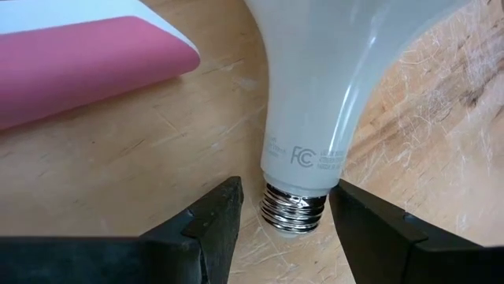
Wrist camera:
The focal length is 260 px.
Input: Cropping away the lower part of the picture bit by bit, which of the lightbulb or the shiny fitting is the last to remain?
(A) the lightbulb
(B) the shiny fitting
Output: (A)
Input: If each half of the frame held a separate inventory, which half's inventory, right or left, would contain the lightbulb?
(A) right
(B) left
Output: (A)
